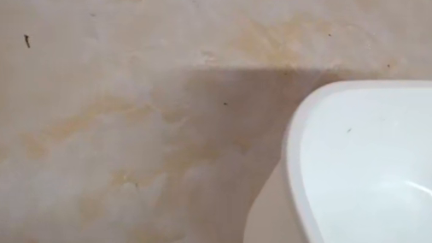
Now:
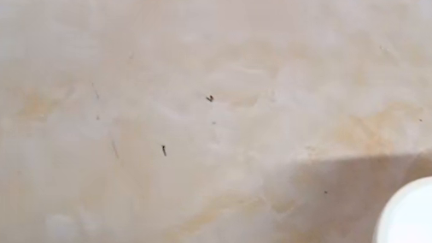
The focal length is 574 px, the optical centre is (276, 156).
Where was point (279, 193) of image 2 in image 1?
[171, 101]
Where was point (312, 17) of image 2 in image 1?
out of view
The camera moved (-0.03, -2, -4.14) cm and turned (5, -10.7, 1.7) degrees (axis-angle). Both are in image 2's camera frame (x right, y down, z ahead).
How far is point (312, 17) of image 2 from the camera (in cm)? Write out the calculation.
Match in image 1: out of view, so can't triangulate
Depth by eye ≈ 45.2 cm
